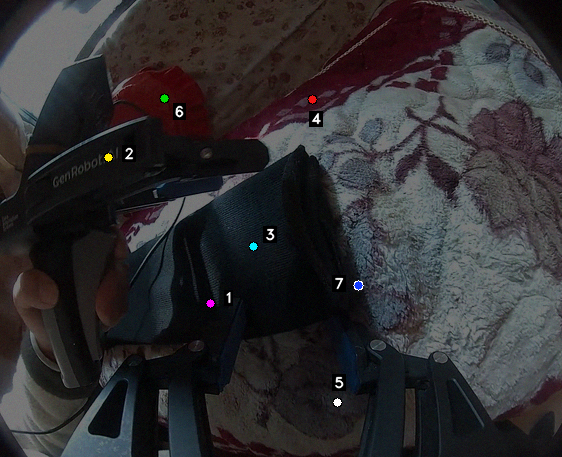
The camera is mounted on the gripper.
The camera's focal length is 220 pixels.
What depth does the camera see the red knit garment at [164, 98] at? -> 29.6 cm
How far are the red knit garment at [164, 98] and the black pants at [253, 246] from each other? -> 39.3 cm
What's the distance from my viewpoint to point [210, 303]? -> 14.1 cm
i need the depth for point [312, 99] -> 21.3 cm
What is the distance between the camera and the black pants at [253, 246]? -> 12.9 cm
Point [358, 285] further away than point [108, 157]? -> yes
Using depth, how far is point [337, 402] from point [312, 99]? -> 29.1 cm
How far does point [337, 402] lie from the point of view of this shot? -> 9.9 cm
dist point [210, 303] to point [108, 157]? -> 11.3 cm
